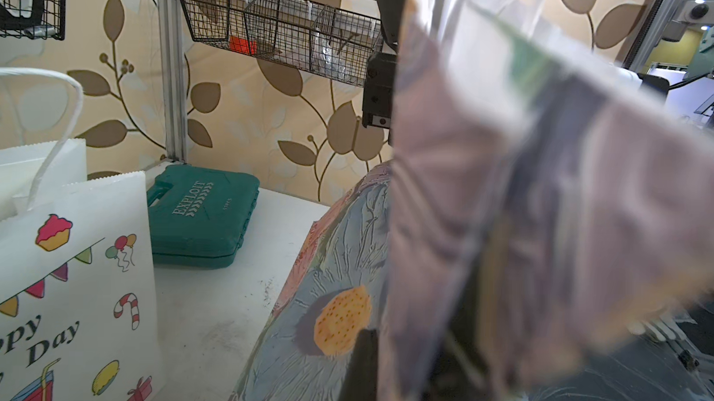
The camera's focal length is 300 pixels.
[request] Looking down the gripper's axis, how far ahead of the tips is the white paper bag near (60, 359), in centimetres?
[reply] 8.0 cm
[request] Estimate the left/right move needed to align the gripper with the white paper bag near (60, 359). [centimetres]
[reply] 24.2 cm to the left
